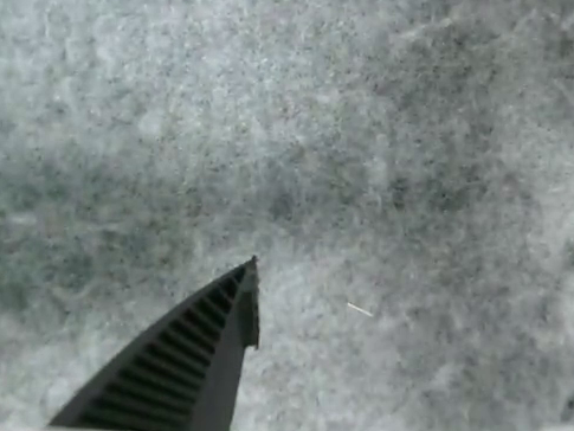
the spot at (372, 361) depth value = 0.16 m.
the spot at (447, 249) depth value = 0.16 m.
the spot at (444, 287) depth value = 0.16 m.
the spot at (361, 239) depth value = 0.16 m.
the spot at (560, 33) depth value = 0.18 m.
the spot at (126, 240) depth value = 0.15 m.
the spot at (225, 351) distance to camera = 0.11 m.
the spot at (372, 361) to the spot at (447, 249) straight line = 0.04 m.
